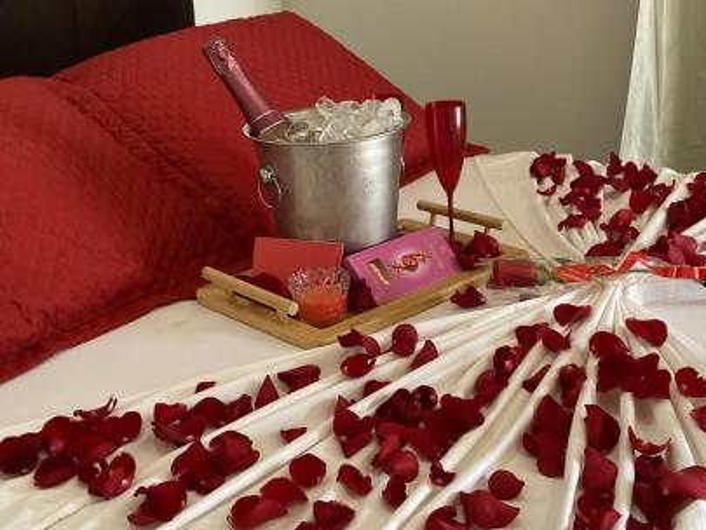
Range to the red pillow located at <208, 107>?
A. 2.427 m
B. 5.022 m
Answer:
A. 2.427 m
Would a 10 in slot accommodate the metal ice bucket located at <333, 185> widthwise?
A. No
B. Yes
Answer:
B. Yes
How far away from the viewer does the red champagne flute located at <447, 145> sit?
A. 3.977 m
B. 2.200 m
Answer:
B. 2.200 m
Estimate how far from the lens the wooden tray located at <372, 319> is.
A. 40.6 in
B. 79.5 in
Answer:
B. 79.5 in
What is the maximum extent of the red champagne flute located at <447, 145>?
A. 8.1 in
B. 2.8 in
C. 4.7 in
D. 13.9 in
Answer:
A. 8.1 in
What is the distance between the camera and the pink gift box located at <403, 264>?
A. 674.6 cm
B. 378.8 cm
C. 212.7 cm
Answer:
C. 212.7 cm
